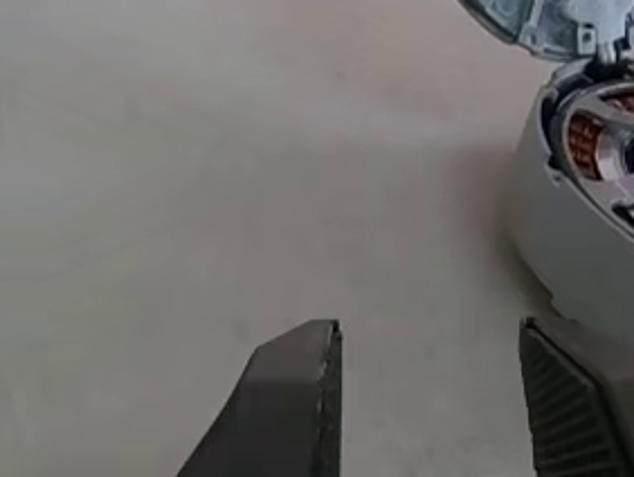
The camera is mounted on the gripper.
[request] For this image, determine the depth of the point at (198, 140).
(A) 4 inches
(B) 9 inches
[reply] (B)
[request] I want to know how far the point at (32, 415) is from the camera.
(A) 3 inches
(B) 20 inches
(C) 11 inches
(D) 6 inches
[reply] (D)
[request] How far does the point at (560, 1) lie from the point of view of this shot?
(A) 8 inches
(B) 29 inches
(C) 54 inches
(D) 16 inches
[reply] (A)
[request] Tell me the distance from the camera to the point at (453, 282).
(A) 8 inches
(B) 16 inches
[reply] (A)
